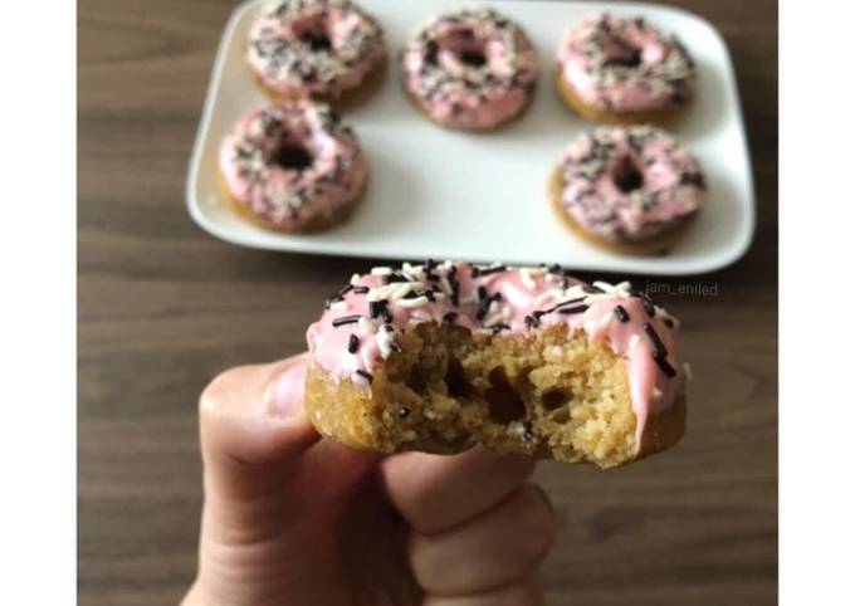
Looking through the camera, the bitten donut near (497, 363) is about 33.6 cm away.
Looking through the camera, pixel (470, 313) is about 34.6 cm away.
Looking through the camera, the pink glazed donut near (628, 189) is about 61.5 cm away.
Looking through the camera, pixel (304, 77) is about 60.9 cm away.
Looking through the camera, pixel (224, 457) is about 37.0 cm away.
